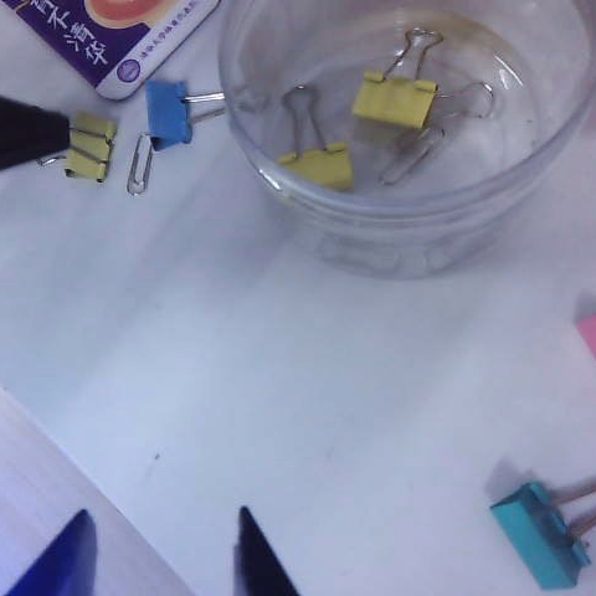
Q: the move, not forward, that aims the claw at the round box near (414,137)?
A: 7.5 centimetres right / 2.4 centimetres up
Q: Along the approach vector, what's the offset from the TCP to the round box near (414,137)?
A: 14.4 centimetres
